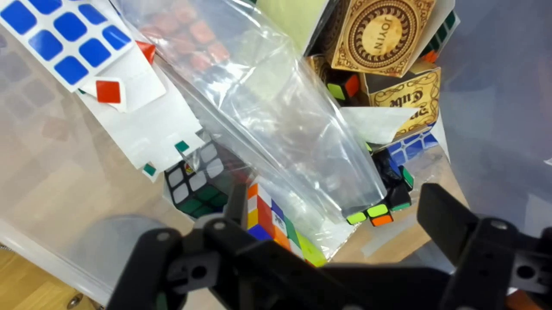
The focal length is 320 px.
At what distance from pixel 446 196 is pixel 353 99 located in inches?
5.17

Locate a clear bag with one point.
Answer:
(276, 107)

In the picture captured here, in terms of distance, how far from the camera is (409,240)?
290mm

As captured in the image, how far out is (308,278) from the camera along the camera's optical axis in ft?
0.267

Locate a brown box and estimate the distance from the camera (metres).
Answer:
[381,41], 0.219 metres

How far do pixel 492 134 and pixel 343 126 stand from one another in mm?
173

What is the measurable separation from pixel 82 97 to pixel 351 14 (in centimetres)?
19.1

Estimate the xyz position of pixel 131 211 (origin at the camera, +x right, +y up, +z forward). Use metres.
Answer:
(-0.203, -0.077, 0.446)

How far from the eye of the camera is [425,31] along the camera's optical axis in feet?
0.721

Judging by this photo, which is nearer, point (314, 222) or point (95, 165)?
point (314, 222)

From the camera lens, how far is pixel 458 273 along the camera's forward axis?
8.3cm

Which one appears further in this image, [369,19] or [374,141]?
[374,141]

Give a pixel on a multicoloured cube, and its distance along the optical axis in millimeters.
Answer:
(274, 217), 253 millimeters

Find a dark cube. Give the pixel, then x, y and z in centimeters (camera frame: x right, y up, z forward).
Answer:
(196, 181), at (-6.4, -2.0, 25.4)

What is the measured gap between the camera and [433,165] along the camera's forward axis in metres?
0.306

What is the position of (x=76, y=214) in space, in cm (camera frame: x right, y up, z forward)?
(-26.9, -7.8, 42.7)

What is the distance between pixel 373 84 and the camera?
24.6 centimetres

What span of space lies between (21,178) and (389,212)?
428 millimetres

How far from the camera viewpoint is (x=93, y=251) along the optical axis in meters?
0.450

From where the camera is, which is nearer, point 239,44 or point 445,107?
point 239,44

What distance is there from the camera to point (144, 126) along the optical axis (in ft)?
0.730
